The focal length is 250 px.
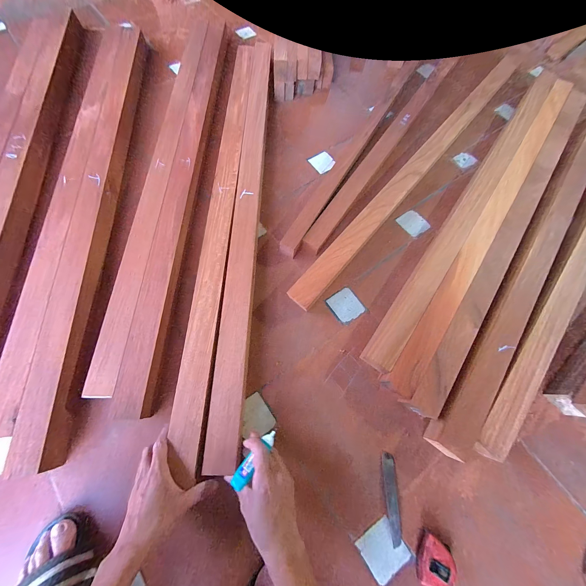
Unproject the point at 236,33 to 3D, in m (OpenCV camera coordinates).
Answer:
(-0.213, -0.973, 0.933)

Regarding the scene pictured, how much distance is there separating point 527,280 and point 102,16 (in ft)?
5.351

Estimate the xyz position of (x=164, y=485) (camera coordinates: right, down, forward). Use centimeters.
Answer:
(-19.3, 29.1, 37.5)

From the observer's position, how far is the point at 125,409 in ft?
1.432

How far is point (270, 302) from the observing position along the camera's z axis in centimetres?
57.1

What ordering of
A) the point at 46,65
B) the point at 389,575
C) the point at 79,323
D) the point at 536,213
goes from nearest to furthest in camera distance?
1. the point at 389,575
2. the point at 79,323
3. the point at 536,213
4. the point at 46,65

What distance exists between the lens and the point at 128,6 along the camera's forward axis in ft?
3.183

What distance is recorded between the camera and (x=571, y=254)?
23.15 inches

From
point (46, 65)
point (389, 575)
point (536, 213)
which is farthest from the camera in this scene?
point (46, 65)

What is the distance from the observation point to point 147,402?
0.468 metres

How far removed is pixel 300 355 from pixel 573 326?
0.659 metres

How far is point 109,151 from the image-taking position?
0.641 meters

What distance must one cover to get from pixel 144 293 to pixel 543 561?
0.890 meters

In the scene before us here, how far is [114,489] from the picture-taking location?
437 millimetres

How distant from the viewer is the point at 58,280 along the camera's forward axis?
0.517 m

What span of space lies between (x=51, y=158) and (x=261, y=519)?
1001 millimetres

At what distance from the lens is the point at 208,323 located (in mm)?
498

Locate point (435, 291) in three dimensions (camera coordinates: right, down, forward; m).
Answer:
(0.311, -0.003, 0.543)

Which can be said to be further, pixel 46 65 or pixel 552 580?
pixel 46 65

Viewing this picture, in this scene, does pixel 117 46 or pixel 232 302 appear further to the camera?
pixel 117 46

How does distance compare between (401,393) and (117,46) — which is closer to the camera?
(401,393)

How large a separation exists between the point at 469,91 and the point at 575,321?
2.471 feet

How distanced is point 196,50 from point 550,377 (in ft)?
4.381
